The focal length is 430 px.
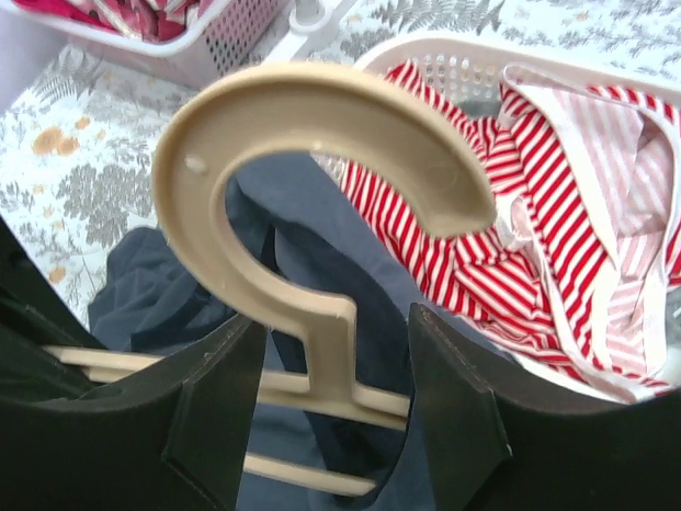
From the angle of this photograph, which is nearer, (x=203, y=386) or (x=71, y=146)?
(x=203, y=386)

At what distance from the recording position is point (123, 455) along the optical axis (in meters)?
0.056

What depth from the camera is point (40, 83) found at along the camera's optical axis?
63.3 centimetres

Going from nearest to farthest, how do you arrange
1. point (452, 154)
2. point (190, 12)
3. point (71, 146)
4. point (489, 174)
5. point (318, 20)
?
point (452, 154)
point (489, 174)
point (190, 12)
point (318, 20)
point (71, 146)

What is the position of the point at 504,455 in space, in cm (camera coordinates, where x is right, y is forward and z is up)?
(2.4, 6.3, -3.0)

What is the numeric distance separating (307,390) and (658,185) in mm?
287

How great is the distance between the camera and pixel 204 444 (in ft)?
0.284

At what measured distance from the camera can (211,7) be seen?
1.423ft

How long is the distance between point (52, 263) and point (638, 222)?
57.7cm

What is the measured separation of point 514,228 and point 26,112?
68.0 cm

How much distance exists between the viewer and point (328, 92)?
0.241ft

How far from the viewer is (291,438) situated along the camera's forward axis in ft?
1.019

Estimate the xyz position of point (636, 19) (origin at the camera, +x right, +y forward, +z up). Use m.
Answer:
(0.306, 0.443, 0.244)

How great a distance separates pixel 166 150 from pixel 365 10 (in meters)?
0.537

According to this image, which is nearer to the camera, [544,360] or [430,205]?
[430,205]

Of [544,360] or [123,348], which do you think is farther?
[123,348]

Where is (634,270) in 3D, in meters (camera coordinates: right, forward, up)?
(0.203, 0.295, -0.010)

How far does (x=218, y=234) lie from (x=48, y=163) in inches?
23.23

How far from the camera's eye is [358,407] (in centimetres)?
15.4

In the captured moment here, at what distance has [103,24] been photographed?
48.1cm

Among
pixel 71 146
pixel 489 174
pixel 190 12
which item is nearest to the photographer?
pixel 489 174

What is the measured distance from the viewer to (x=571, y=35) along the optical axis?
0.454m

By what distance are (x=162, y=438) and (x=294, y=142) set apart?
2.22 inches
